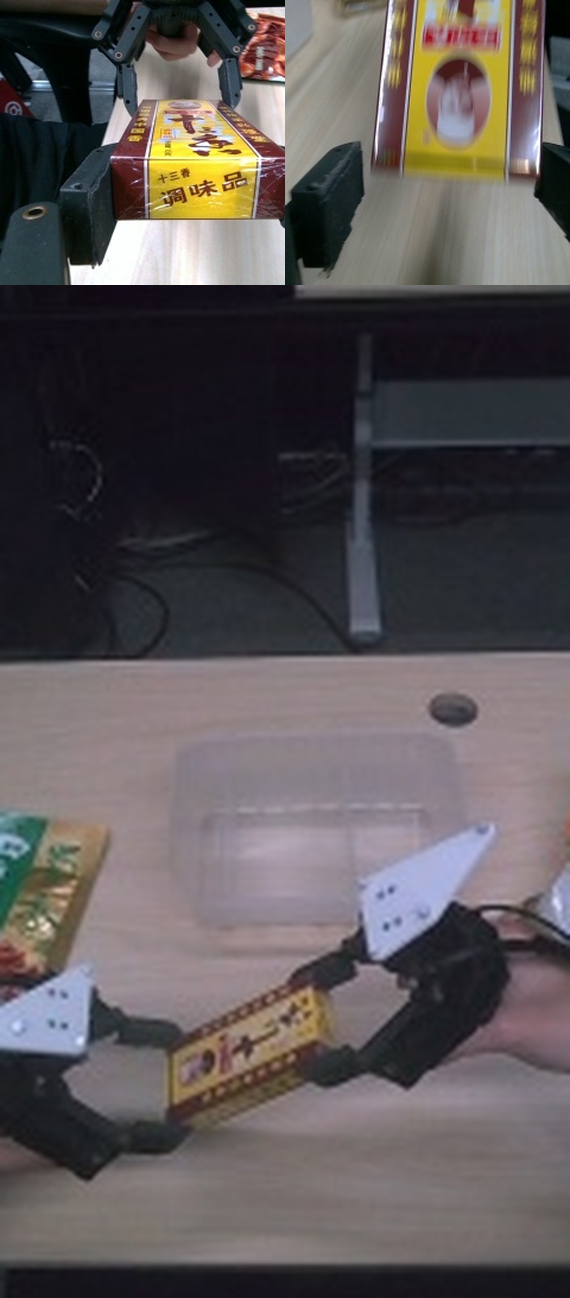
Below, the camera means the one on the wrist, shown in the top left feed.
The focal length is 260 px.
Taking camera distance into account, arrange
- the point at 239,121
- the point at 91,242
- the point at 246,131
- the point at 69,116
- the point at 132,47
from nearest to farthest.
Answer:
1. the point at 91,242
2. the point at 246,131
3. the point at 239,121
4. the point at 132,47
5. the point at 69,116

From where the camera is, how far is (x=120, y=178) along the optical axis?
0.274ft

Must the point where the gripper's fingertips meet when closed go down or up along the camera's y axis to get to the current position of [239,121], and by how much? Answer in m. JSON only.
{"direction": "up", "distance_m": 0.018}

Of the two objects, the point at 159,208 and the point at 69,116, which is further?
the point at 69,116

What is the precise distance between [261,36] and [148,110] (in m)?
0.266

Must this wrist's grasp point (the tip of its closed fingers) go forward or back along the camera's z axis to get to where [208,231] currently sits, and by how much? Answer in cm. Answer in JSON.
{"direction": "forward", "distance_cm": 9.7}

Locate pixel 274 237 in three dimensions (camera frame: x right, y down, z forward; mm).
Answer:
(106, 76, 195)

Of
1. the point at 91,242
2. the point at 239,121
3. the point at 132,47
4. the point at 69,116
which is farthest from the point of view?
the point at 69,116

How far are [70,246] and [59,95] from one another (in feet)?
1.479

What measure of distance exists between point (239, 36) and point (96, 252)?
0.629 ft

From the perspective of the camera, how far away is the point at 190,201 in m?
0.083

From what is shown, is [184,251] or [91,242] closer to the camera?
[91,242]

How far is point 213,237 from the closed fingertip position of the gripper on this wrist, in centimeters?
12.2

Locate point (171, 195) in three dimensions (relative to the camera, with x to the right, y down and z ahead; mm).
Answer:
(10, 17, 83)

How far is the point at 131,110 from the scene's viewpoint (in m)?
0.187

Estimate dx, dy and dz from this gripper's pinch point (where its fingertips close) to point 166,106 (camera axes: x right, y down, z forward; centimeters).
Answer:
(-0.4, -3.2, 7.2)

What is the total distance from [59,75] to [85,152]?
0.166m

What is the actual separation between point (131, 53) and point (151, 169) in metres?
0.139

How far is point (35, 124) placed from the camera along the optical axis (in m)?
0.382

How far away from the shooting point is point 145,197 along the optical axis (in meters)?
0.084

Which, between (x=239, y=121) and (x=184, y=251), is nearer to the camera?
(x=239, y=121)

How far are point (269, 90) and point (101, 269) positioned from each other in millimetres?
259

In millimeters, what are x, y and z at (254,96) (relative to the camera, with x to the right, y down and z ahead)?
(132, -54, 292)

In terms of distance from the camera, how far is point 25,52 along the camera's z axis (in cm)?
120.8

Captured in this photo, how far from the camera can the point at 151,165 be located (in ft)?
0.265

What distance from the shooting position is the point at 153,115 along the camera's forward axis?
6.33 inches

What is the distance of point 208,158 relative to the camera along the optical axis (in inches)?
3.15
